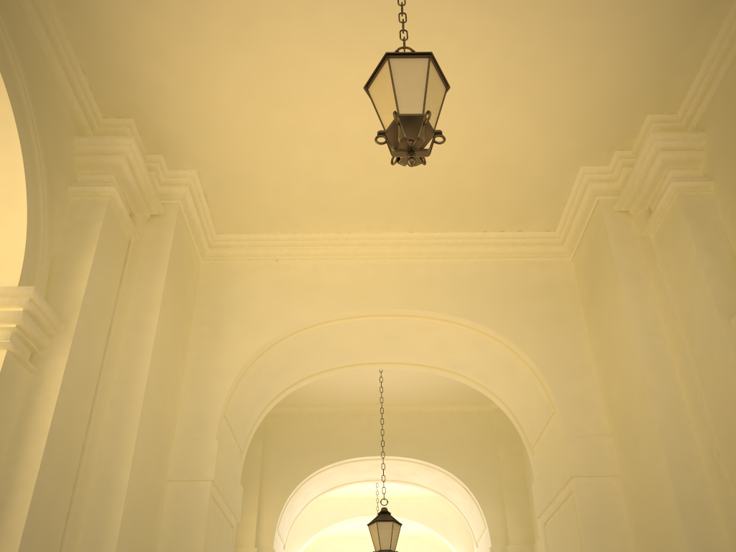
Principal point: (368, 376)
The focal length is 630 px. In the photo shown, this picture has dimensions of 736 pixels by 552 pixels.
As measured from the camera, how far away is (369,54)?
5536mm

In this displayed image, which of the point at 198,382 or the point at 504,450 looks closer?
the point at 198,382

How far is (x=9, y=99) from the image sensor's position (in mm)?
4573

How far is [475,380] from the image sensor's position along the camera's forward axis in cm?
815

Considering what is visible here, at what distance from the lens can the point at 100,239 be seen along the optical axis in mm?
5492

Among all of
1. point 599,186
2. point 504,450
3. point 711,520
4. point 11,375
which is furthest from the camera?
point 504,450

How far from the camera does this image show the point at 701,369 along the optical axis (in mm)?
5337

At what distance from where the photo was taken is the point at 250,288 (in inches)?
291

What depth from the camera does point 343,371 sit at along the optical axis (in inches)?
331

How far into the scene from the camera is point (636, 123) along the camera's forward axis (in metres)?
6.20

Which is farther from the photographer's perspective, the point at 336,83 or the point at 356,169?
the point at 356,169

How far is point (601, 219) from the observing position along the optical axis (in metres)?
6.64

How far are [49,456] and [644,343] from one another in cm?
511

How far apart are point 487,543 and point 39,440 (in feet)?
26.0

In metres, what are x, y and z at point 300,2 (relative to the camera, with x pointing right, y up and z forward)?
(-0.55, 3.05, 5.13)

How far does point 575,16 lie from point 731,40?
1.36 m

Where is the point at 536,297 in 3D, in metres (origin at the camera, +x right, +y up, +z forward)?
(1.96, 0.91, 7.32)

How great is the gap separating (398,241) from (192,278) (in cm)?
245

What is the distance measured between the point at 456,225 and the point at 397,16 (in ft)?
8.64

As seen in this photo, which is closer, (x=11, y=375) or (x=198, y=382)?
(x=11, y=375)

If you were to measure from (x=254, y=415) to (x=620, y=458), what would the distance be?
166 inches

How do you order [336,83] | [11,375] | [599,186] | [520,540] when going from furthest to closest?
[520,540]
[599,186]
[336,83]
[11,375]

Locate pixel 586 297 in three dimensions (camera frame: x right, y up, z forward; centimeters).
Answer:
(247, 89, 713)
